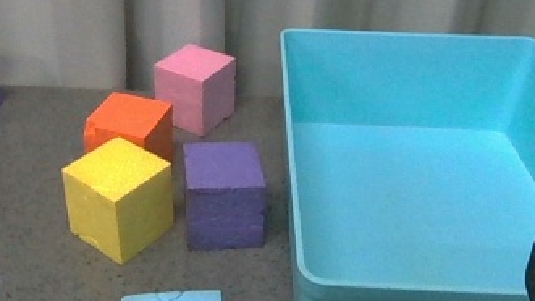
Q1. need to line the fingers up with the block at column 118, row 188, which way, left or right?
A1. Left, I think.

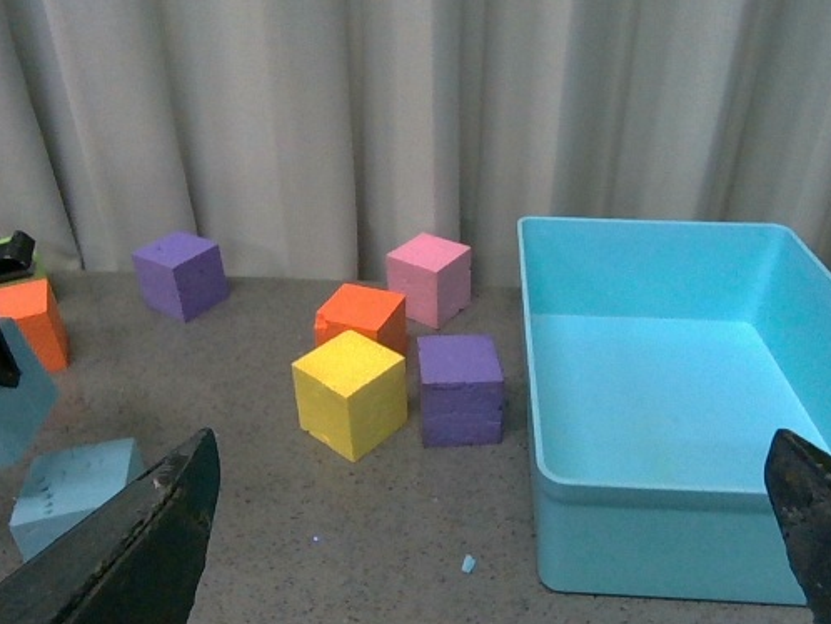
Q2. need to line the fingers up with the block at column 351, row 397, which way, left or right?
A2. Left, I think.

